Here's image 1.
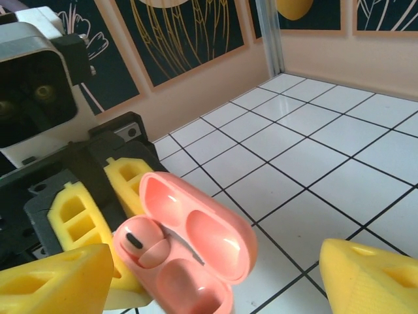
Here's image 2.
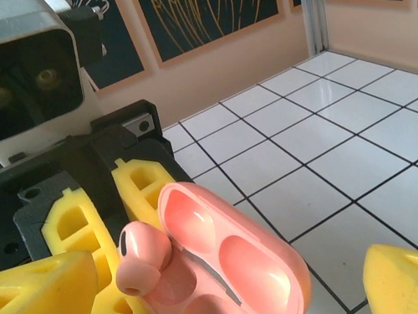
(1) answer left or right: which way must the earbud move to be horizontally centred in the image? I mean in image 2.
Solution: right
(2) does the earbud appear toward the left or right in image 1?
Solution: left
